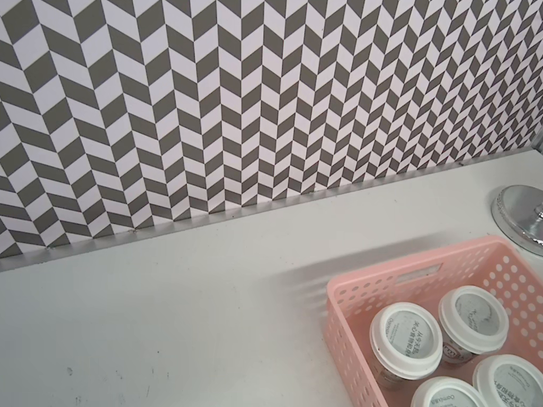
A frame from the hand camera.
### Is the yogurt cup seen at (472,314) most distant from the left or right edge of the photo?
Left

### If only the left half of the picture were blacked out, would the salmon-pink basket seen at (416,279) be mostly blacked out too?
No

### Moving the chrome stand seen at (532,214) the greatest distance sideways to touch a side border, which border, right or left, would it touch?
Left

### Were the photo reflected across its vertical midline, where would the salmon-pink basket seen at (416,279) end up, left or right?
Left

